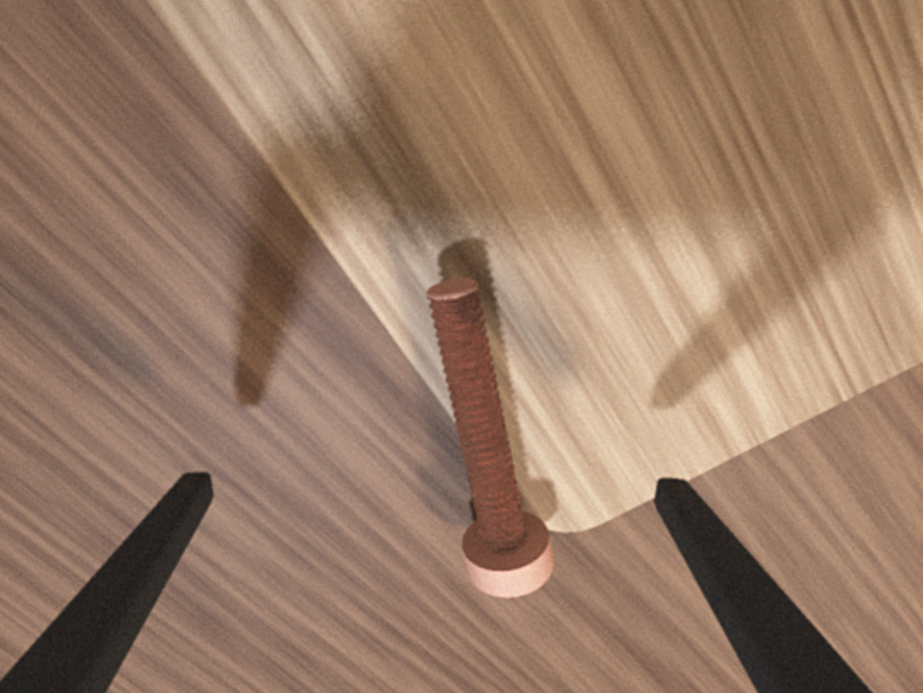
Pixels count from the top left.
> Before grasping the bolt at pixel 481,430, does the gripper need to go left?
Nope.
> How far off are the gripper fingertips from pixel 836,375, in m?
About 0.106 m.
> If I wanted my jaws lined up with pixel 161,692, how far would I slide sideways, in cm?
8.6 cm to the left.
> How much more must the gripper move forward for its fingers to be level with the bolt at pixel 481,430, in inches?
About 0.3 in.
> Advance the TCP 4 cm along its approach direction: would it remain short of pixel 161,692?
Nope.
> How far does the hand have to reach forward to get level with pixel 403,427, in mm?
About 25 mm.
